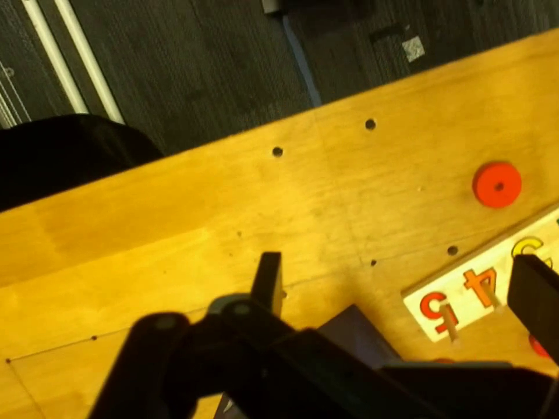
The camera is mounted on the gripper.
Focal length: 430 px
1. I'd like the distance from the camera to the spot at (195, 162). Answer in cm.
~37.1 cm
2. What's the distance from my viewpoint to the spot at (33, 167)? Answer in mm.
~992 mm
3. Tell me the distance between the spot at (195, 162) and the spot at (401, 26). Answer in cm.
~93.6 cm
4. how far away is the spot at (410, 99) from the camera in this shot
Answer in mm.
~328 mm
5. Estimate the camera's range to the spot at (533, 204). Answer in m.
~0.338 m
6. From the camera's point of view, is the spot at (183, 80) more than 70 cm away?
Yes
